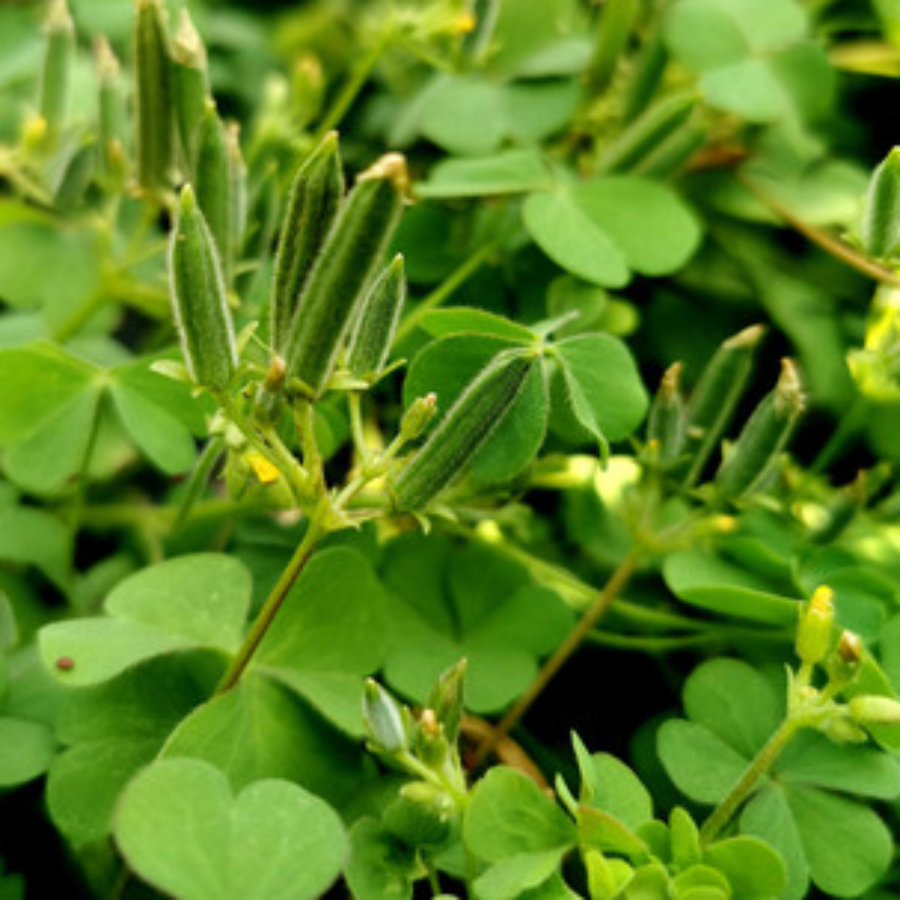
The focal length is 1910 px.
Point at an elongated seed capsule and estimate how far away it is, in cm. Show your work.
Position in the image: (343, 274)
Opposite edges: (295, 393), (396, 155)
Size in pixels = √((396 − 295)² + (393 − 155)²) = 259 px
Real size ≈ 1.4 cm
Depth = focal length × real size / size in pixels = 1910 × 1.4 / 259 = 10.3 cm
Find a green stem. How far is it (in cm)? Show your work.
Position in the image: (562, 651)
Opposite edges: (476, 761), (646, 548)
Size in pixels = √((646 − 476)² + (761 − 548)²) = 273 px
Real size ≈ 1.7 cm
Depth = focal length × real size / size in pixels = 1910 × 1.7 / 273 = 11.9 cm
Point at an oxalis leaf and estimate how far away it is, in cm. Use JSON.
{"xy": [72, 411], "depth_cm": 12.5}
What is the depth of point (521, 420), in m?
0.109
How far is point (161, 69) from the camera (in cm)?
12.6
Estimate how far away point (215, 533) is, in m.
0.128
